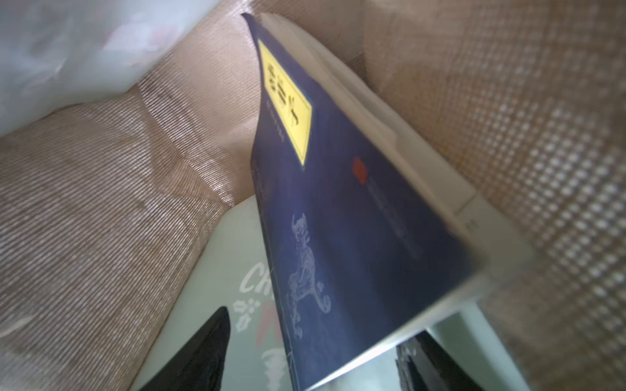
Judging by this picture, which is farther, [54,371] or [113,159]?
[113,159]

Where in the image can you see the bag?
[338,220]

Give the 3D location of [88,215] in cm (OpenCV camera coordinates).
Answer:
(-13.1, 1.2, 12.9)

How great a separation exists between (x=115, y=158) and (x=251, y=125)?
10.0cm

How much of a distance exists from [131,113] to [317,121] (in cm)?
15.6

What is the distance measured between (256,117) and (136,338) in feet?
0.55

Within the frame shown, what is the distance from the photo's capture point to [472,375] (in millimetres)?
83

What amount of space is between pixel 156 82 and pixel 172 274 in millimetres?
135

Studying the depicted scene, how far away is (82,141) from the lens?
0.461 ft

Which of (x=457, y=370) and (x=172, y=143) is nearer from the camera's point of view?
(x=457, y=370)

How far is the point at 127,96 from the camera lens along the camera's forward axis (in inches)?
6.38

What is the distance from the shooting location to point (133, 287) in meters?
0.14

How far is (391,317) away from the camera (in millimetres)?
69

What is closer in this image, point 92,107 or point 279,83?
point 279,83

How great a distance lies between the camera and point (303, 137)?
105 millimetres

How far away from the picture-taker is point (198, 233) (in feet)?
0.60

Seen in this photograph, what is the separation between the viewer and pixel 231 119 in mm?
194

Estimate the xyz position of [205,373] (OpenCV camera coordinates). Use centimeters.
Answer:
(-3.6, 5.8, 7.5)
